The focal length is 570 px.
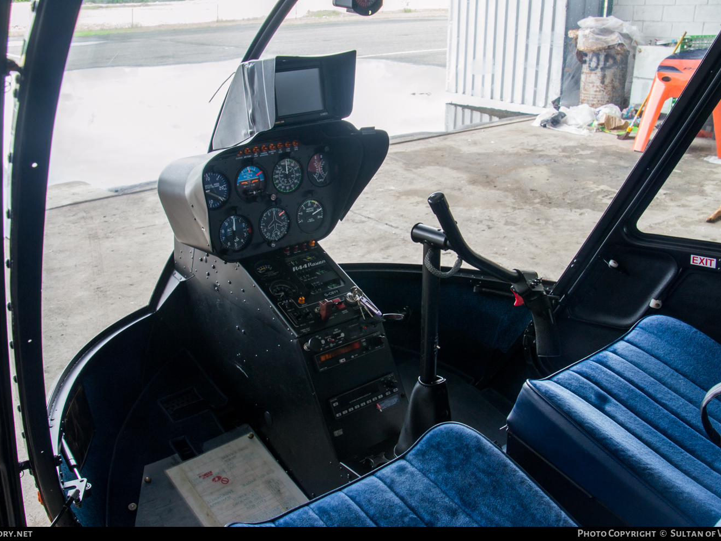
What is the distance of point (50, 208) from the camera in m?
4.84

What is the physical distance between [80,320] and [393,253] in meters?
2.13

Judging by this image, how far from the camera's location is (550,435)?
1.28 meters

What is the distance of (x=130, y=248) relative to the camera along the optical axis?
13.6 feet

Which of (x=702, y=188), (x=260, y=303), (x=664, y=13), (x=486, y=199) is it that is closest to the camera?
(x=260, y=303)

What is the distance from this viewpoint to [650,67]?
6.29m

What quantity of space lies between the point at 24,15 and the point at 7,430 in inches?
30.0

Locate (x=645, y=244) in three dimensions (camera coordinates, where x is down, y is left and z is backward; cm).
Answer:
(-8, -93, -187)

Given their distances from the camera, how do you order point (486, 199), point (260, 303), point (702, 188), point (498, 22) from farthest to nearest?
point (498, 22) → point (486, 199) → point (702, 188) → point (260, 303)

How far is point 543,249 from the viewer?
13.6ft

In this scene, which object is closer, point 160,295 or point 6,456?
point 6,456

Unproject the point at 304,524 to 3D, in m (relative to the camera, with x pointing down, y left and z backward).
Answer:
(0.47, 0.10, -1.05)

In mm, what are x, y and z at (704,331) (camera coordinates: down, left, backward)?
(187, -1055, -1758)

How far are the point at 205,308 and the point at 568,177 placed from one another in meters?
4.26

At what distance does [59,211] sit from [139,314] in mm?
3267

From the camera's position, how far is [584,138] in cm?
643

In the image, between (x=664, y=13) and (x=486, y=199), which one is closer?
(x=486, y=199)

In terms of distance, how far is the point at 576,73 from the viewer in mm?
7094

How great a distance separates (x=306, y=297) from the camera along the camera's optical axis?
1.88 metres

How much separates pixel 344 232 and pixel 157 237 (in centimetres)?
146

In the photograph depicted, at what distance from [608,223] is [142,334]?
171 cm

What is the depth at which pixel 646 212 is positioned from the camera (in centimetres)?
204

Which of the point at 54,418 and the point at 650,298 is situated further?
the point at 650,298
